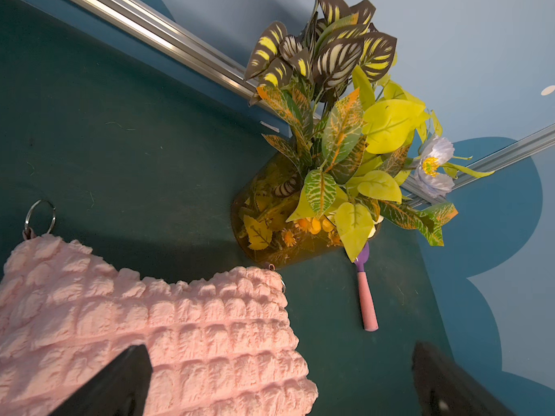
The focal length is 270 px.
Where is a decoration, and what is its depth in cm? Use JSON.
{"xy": [312, 204], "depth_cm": 21.7}
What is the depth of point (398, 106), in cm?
28.4
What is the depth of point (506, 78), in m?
0.52
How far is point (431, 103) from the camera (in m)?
0.56
